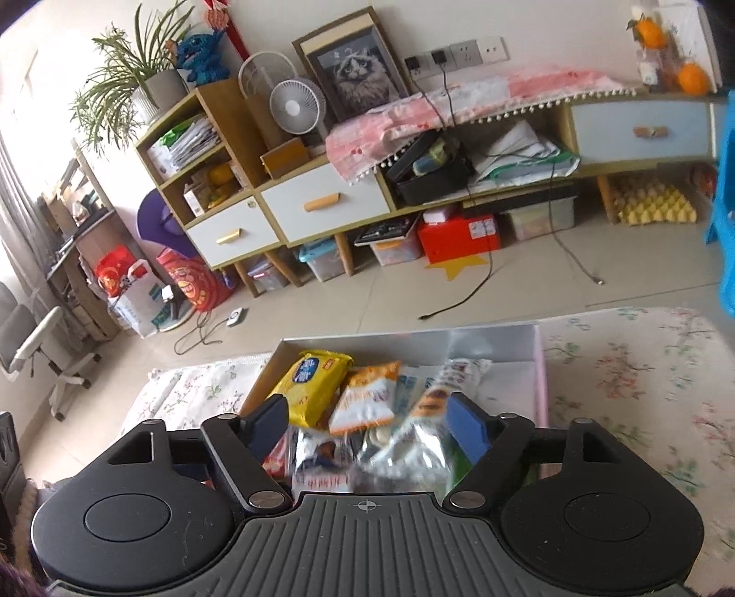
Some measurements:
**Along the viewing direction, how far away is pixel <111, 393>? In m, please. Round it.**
Estimated at 1.35 meters.

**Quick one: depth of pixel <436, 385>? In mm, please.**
About 233 millimeters.

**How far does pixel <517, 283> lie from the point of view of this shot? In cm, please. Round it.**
Depth: 81 centimeters.

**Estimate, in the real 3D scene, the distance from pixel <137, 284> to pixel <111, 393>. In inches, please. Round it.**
Approximately 23 inches.

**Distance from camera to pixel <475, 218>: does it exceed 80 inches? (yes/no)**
no

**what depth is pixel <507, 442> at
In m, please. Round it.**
0.08 meters or so.

